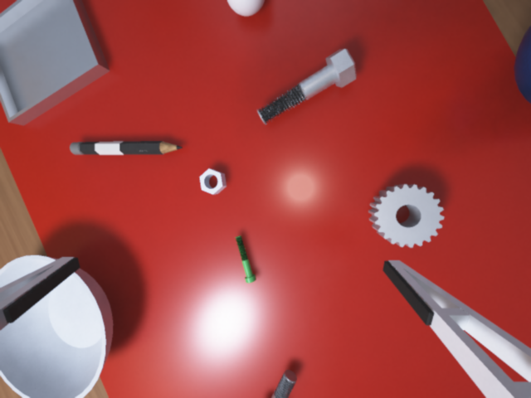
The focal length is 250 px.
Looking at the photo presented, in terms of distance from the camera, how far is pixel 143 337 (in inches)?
8.14

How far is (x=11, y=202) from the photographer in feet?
0.760

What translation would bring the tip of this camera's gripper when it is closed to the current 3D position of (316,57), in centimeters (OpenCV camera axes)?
(4.6, -11.9, 7.9)

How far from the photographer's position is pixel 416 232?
144 millimetres

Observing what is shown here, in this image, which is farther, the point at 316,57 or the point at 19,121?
the point at 19,121

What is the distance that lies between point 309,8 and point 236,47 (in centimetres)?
5.6

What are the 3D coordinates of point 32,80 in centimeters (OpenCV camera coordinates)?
(-19.9, -10.1, 21.6)

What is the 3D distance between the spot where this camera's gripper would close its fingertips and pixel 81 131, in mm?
202

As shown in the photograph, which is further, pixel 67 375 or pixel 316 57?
pixel 67 375

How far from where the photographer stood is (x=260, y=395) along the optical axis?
0.188 meters

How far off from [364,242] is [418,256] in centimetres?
3.4

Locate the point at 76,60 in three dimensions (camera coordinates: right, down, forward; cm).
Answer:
(-15.5, -11.3, 20.6)

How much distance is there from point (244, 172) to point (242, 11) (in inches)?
4.15

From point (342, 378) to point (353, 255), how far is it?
8.7 cm

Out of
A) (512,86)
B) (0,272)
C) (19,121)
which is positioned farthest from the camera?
(19,121)

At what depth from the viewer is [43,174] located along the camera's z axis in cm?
22.1

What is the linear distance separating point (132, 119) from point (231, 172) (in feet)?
0.306

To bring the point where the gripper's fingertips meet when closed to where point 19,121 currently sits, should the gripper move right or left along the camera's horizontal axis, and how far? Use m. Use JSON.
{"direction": "left", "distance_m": 0.199}

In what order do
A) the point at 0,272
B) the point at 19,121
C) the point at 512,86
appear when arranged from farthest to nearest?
1. the point at 19,121
2. the point at 0,272
3. the point at 512,86

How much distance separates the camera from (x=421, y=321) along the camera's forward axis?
163mm

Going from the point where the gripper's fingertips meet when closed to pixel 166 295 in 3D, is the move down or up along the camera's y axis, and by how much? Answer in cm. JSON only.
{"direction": "down", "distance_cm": 5.3}

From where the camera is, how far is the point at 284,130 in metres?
0.176

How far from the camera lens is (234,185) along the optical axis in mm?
185

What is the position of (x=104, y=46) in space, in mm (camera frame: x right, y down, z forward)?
(-129, -123, 203)

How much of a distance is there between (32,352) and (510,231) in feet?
1.189

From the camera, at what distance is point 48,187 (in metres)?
0.221
